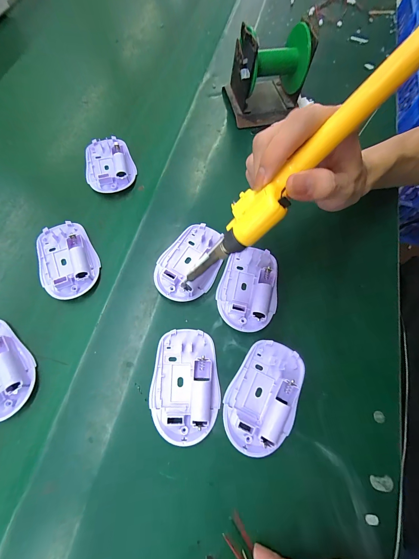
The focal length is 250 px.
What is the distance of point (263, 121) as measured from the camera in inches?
14.60

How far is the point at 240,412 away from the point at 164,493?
0.293 feet

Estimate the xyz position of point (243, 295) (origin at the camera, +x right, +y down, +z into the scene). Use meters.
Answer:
(0.035, 0.018, 0.272)

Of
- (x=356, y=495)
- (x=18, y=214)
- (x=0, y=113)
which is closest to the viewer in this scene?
(x=356, y=495)

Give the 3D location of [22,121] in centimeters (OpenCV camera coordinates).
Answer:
(-34.6, -28.9, 46.6)

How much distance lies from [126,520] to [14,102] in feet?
1.97

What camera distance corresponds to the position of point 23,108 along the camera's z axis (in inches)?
17.43

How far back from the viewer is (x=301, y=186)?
175 mm

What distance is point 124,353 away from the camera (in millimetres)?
239

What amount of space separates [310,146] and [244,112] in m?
0.24

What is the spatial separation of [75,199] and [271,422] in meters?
0.72

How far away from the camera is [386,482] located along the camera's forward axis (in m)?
0.22

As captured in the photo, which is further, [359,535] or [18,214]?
[18,214]

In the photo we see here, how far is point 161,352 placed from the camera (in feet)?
0.79

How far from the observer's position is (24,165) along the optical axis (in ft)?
1.82

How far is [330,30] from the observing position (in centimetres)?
47.4

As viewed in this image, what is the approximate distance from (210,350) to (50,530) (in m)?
0.18

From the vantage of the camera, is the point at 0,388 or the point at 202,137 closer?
the point at 0,388

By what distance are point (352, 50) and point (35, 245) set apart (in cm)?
59.6

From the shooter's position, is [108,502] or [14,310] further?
[14,310]

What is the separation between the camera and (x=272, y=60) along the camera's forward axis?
13.30 inches

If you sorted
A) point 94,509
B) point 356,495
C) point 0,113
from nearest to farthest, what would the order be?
1. point 94,509
2. point 356,495
3. point 0,113

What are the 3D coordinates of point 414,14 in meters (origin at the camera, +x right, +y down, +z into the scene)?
(0.399, -0.515, 0.538)
